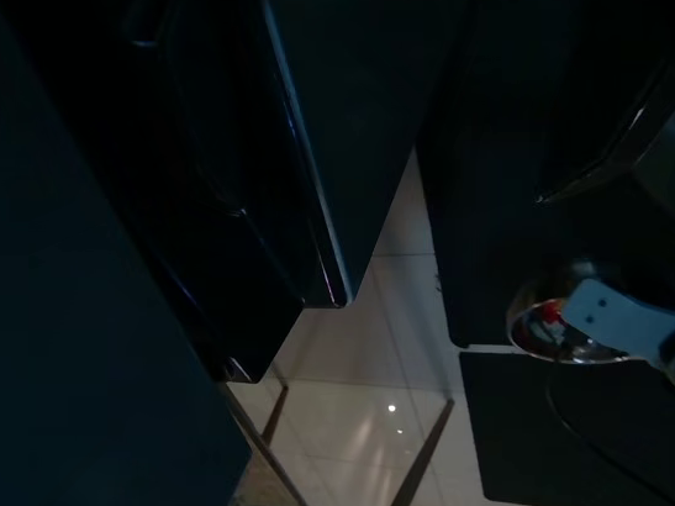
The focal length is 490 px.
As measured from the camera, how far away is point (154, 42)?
61 mm

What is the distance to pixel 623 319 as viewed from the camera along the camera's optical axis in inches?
14.94

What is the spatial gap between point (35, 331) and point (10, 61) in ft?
0.123

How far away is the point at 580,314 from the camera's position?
1.293ft

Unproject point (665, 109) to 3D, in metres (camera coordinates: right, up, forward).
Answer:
(0.048, 0.021, 0.071)

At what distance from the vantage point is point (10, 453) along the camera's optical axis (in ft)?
0.287

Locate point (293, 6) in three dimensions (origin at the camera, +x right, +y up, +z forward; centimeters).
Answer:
(-0.7, 4.1, 8.2)

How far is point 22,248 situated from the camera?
64 mm

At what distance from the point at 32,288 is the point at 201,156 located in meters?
0.031

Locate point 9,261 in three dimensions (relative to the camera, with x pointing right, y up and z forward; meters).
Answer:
(-0.041, -0.001, 0.062)

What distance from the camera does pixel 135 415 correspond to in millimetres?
108

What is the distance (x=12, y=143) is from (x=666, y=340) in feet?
1.424

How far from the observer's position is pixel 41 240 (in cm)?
6.6

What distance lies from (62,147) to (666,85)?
0.084m

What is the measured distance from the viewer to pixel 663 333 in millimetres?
371

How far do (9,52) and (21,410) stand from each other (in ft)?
0.196

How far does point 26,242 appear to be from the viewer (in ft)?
0.211
